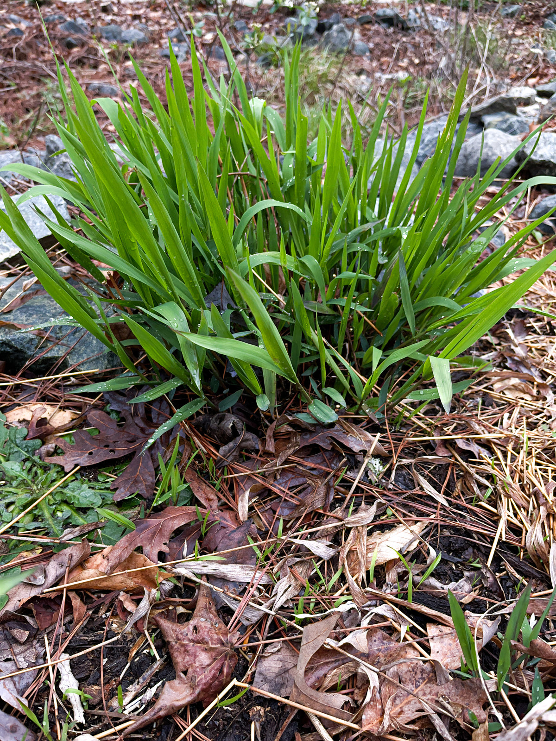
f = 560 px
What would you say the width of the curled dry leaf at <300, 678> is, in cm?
around 4.1 cm
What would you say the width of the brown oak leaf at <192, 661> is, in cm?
around 7.8 cm
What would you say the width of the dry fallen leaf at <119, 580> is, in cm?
around 4.4 cm
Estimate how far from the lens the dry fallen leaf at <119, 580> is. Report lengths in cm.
around 50.3 cm
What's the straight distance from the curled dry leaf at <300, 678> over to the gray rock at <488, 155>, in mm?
around 947 mm
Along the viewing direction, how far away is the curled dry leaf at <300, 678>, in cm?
around 43.9 cm
